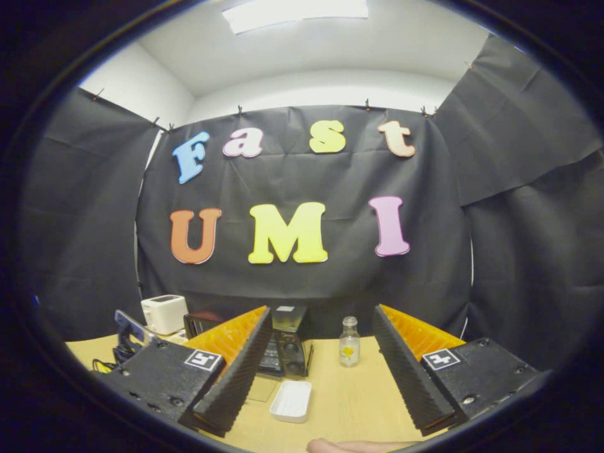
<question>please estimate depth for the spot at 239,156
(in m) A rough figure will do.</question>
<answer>0.96 m</answer>
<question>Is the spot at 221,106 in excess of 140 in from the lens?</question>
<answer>no</answer>
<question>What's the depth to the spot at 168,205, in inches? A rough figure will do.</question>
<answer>36 in</answer>
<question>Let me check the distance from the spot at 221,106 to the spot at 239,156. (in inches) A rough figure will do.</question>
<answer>49 in</answer>
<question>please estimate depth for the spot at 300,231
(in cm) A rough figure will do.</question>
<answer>84 cm</answer>
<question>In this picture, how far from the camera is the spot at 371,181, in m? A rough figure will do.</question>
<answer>0.84 m</answer>
